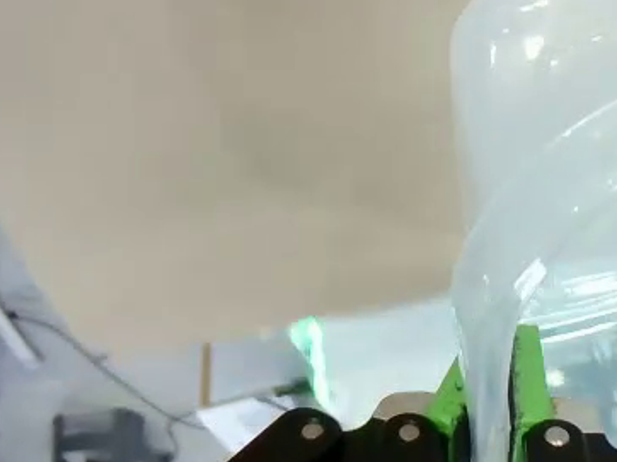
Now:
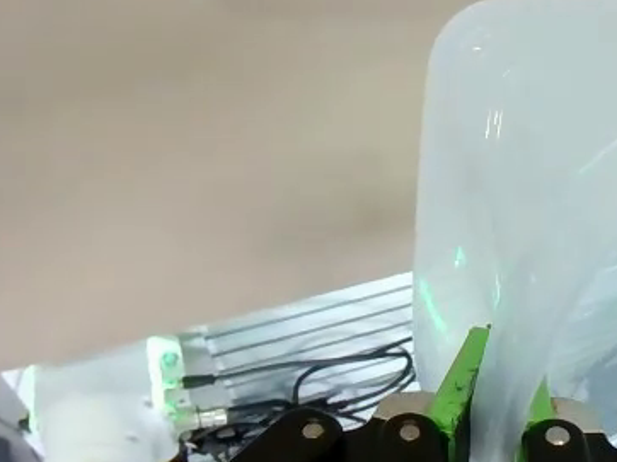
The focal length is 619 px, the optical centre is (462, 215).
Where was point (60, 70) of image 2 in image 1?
out of view
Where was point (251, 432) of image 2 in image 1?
hidden
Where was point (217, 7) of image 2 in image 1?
out of view
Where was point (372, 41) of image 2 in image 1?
out of view
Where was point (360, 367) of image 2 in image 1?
out of view
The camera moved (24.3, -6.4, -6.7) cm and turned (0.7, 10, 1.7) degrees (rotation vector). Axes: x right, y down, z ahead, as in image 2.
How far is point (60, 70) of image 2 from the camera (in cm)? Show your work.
Same point in image 1: out of view, so can't triangulate
Estimated depth ~ 26.2 cm
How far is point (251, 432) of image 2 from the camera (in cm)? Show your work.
Same point in image 1: hidden, so can't triangulate
Estimated depth ~ 69.4 cm
